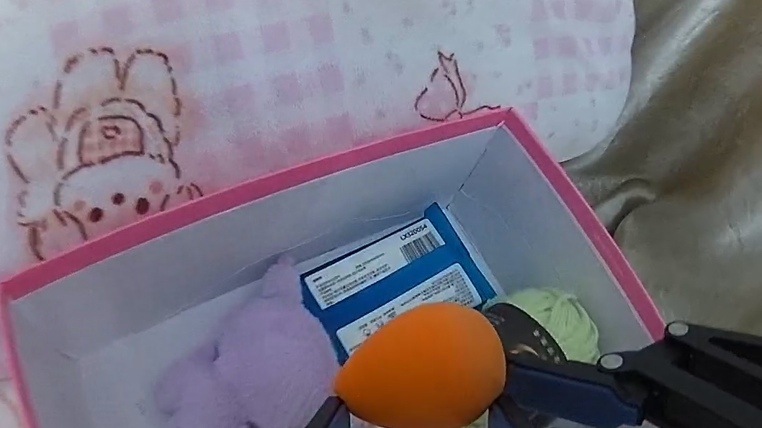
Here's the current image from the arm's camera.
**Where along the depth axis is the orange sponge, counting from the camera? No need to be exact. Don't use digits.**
One hundred forty-four millimetres

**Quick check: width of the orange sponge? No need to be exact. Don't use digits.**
Forty-five millimetres

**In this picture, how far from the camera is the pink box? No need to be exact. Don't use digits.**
Two hundred forty-five millimetres

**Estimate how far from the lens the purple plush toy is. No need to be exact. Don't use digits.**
Two hundred fifty-seven millimetres

